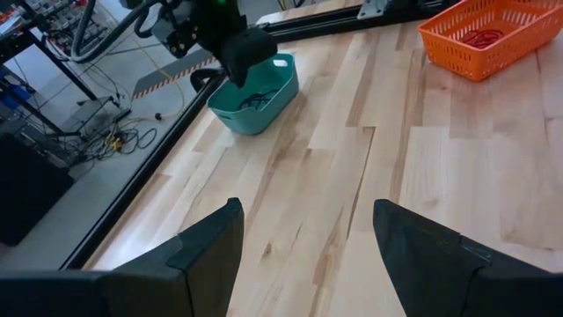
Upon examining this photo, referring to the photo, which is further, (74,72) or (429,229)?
(74,72)

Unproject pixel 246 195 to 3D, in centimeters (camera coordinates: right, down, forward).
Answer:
(-5.0, 4.7, 38.5)

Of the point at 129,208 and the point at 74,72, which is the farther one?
the point at 74,72

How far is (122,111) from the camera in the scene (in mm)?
2903

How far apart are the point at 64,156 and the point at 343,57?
2.881 meters

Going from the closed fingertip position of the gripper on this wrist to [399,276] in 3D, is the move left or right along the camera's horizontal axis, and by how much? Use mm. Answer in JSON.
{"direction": "right", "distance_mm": 25}

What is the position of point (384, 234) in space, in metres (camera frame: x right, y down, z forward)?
(0.034, 0.025, 0.096)

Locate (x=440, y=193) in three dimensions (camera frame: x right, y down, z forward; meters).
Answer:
(0.161, 0.033, 0.291)

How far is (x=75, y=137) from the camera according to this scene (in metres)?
2.787

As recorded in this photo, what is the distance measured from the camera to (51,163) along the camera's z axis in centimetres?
224.9

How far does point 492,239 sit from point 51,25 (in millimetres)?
3294

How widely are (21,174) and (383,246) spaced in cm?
279.7

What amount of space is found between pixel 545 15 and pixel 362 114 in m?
0.232

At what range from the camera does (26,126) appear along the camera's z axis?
2.416 metres

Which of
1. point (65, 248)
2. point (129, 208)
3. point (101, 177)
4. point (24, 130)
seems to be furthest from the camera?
point (24, 130)

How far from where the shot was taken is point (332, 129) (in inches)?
16.16

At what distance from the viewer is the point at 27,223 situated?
208.9 cm

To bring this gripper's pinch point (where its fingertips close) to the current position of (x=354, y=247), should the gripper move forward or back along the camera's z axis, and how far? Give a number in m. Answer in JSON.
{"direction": "forward", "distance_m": 0.177}

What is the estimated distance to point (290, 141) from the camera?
42.6 centimetres

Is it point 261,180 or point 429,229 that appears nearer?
point 429,229

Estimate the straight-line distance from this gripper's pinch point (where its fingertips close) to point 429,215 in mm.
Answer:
220

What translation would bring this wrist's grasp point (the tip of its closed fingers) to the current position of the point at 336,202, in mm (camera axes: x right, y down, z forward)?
(50, 28, 219)

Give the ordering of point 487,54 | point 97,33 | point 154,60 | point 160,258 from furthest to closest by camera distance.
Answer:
point 97,33, point 154,60, point 487,54, point 160,258

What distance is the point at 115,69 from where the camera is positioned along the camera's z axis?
13.092 ft

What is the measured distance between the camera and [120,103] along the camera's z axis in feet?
10.186

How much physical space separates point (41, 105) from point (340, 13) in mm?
4124
